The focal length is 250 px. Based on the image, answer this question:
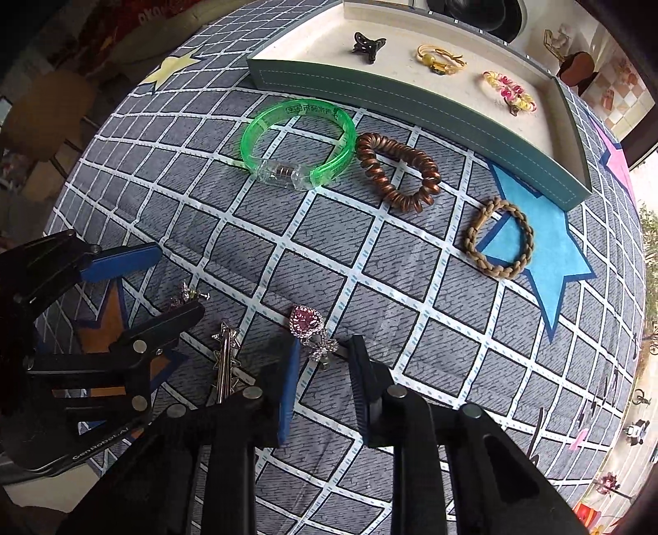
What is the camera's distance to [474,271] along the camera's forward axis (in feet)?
0.420

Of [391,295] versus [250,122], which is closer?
[391,295]

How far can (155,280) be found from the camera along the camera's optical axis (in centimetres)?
14.6

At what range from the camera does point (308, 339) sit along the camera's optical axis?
0.129m

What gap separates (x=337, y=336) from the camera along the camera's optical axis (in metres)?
0.129

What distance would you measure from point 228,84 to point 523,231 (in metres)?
0.284

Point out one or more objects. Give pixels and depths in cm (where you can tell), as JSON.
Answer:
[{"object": "silver bow", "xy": [306, 323], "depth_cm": 12.9}, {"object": "blue star", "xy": [543, 243]}]

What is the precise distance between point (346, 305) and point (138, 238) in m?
0.160

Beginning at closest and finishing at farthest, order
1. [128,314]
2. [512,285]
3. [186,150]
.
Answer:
[512,285] < [128,314] < [186,150]

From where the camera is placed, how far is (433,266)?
0.131 metres

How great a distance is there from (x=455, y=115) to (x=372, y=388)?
0.541 feet

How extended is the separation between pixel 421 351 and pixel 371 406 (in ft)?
0.201

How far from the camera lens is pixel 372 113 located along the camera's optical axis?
0.155m

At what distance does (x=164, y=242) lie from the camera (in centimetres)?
15.0

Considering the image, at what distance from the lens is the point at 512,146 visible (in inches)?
4.51

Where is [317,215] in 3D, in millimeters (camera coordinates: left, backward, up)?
(3, -143, 38)

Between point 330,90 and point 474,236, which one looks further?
point 330,90

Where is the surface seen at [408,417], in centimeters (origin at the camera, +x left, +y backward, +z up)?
(-2.5, -6.4, -4.1)
